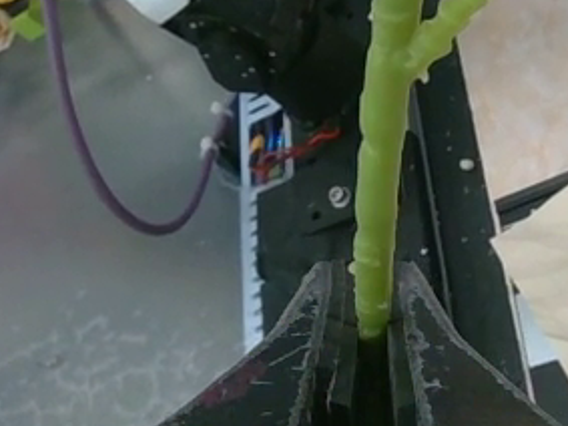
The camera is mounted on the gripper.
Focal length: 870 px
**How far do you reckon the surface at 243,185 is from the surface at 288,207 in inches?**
About 2.0 inches

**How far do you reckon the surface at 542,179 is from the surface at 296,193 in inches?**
About 6.5 inches

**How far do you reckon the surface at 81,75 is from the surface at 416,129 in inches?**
About 14.2 inches

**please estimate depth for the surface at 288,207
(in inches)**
About 21.6 inches

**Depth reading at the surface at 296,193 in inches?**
About 21.6 inches

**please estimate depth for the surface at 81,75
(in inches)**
About 30.2 inches

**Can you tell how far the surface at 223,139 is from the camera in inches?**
About 24.4 inches

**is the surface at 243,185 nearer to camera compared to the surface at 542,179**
No

